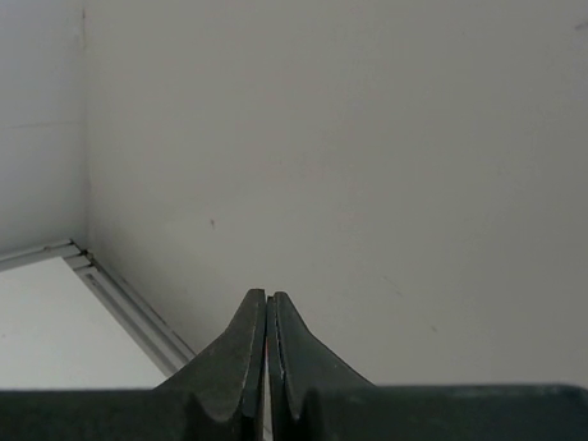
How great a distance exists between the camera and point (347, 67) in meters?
0.378

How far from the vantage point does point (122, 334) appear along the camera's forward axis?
21.84 inches

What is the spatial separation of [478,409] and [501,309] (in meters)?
0.333

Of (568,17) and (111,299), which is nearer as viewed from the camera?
(568,17)

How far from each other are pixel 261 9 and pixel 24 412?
1.425 feet

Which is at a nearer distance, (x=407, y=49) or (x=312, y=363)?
(x=312, y=363)

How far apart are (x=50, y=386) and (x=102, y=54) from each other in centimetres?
38.4

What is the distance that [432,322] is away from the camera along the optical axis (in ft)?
1.224

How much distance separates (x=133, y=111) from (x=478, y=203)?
0.416 metres

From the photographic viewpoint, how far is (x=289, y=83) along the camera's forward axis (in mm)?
418

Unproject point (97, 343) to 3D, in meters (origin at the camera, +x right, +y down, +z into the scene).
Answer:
(-0.214, 0.133, 0.535)

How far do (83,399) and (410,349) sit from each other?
38.3 cm

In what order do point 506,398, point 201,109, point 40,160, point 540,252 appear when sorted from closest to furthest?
point 506,398 < point 540,252 < point 201,109 < point 40,160

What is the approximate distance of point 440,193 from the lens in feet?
1.146

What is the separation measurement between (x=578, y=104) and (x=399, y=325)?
198mm

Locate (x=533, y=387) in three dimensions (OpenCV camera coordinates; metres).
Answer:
(0.016, 0.012, 0.035)

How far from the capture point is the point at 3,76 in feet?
1.861

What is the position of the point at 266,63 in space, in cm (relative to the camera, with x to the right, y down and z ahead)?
(-2.4, -13.4, 43.0)

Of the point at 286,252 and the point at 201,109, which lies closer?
the point at 286,252

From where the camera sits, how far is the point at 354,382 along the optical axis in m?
0.080

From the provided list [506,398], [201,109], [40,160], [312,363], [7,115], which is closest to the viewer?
[506,398]

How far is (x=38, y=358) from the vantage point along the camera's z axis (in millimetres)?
500

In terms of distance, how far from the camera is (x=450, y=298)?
1.181ft
